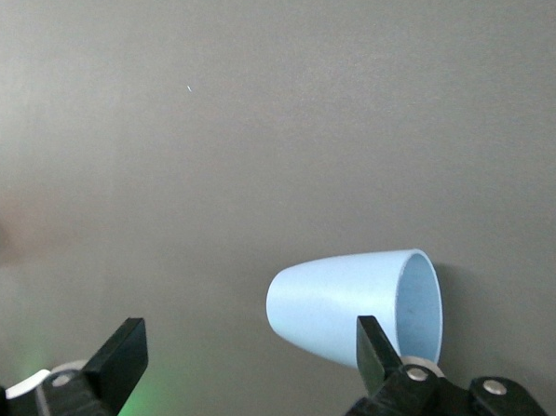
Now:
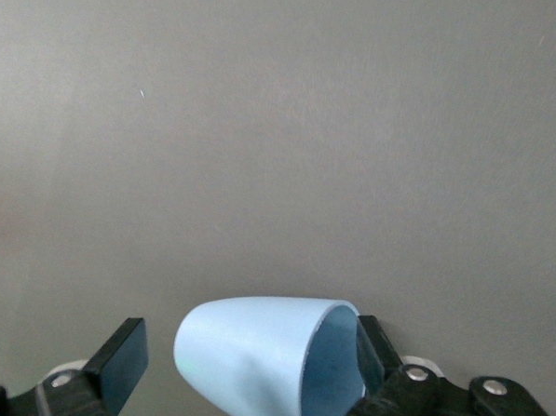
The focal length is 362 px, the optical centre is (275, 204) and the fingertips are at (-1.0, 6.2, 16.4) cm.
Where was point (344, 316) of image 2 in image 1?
[418, 265]
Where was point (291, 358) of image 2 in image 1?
[383, 301]
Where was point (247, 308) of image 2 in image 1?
[329, 267]
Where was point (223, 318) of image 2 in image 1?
[309, 278]
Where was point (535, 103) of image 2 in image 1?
out of view
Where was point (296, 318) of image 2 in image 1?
[380, 269]
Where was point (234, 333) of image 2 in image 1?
[323, 289]
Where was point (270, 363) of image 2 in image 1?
[366, 307]
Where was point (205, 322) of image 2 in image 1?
[293, 284]
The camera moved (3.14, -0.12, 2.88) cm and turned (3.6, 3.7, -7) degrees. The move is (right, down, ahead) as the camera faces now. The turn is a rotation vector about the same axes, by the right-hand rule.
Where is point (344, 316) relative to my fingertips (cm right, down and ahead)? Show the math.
Same point in image 1: (418, 265)
Lens distortion: small
Corrected for the turn = (418, 265) rotated by (-3.6, -3.7, 7) degrees = (384, 303)
Shift in x = 384 - 344 = 40 px
Pixels from centre = 384 - 275 = 109 px
Depth = (focal length × move right - pixels from centre × move ahead) / shift = (362 × 3.14 - 109 × 2.88) / 40 = (1136.68 - 313.92) / 40 = 822.76 / 40 = 20.6 cm
Right of the camera = (x - centre x) × depth / focal length = (344 - 275) × 20.6 / 362 = 3.9 cm
Down from the camera = (y - centre y) × depth / focal length = (316 - 204) × 20.6 / 362 = 6.4 cm
From the fingertips = (right, down, depth) - fingertips = (3.9, 6.4, 20.6) - (-1.0, 6.2, 16.4) = (4.9, 0.2, 4.2) cm
If I closed now, would that point be between the fingertips? no
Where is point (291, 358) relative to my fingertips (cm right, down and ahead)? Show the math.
Same point in image 1: (383, 301)
Lens distortion: small
Corrected for the turn = (383, 301) rotated by (-3.6, -3.7, 7) degrees = (346, 335)
Shift in x = 346 - 291 = 55 px
Pixels from centre = 346 - 275 = 71 px
Depth = (focal length × move right - pixels from centre × move ahead) / shift = (362 × 3.14 - 71 × 2.88) / 55 = (1136.68 - 204.48) / 55 = 932.2 / 55 = 16.9 cm
Right of the camera = (x - centre x) × depth / focal length = (291 - 275) × 16.9 / 362 = 0.7 cm
Down from the camera = (y - centre y) × depth / focal length = (358 - 204) × 16.9 / 362 = 7.2 cm
From the fingertips = (right, down, depth) - fingertips = (0.7, 7.2, 16.9) - (-1.0, 6.2, 16.4) = (1.7, 1.0, 0.5) cm
If I closed now, would that point be between the fingertips? maybe
